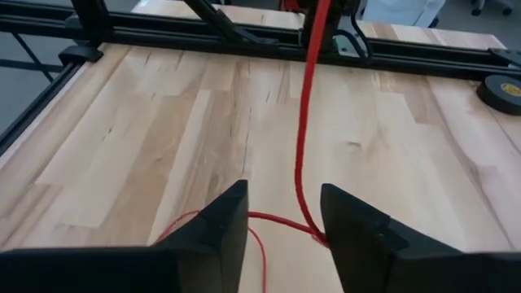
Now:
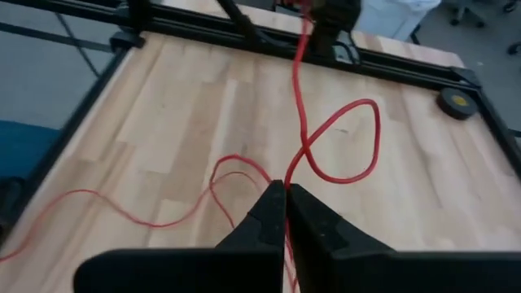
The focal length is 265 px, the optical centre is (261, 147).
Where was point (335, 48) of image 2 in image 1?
[337, 39]
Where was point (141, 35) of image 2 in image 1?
[99, 48]
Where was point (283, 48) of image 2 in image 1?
[270, 46]
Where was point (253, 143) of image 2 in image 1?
[227, 171]
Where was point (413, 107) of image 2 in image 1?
[447, 103]
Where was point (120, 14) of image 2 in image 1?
[72, 25]
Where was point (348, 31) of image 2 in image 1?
[351, 16]
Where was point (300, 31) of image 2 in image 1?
[295, 26]
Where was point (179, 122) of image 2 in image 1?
[128, 149]
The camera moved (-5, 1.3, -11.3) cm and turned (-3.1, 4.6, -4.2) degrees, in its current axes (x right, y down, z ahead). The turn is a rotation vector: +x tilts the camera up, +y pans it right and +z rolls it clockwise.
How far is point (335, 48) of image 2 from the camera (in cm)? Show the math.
In image 1: (337, 39)
Lens distortion: small
With the camera's turn undone = (337, 39) rotated by (3.1, -4.6, 4.2) degrees = (324, 30)
Parallax in y = 30 − 48 = -18 px
Pixels from centre = 30 − 147 = -117 px
Depth = (focal length × move down − pixels from centre × move ahead) ÷ parallax = (265 × 1.3 − (-117) × (-11.3)) ÷ (-18) = (344.5 − 1322.1) ÷ (-18) = -977.6 ÷ (-18) = 54.3 cm
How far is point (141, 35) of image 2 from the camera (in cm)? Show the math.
In image 1: (99, 48)
Lens distortion: small
With the camera's turn undone = (99, 48) rotated by (3.1, -4.6, 4.2) degrees = (73, 12)
Parallax in x = 73 − 141 = -68 px
Pixels from centre = 73 − 261 = -188 px
Depth = (focal length × move right − pixels from centre × move ahead) ÷ parallax = (265 × (-5) − (-188) × (-11.3)) ÷ (-68) = (-1325 − 2124.4) ÷ (-68) = -3449.4 ÷ (-68) = 50.7 cm
